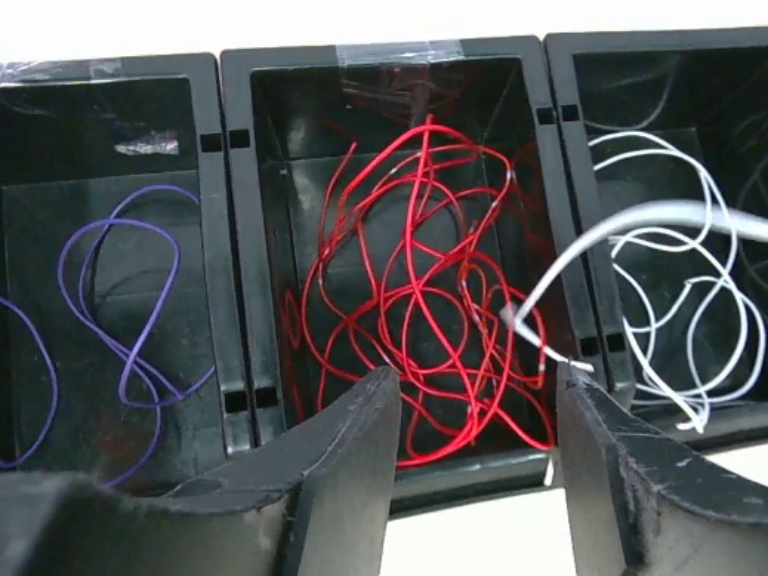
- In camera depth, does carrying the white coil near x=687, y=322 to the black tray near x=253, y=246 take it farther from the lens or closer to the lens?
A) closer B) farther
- A) closer
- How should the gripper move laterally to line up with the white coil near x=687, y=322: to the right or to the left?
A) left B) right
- B) right
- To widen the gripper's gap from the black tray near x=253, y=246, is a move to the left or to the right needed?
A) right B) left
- A) right
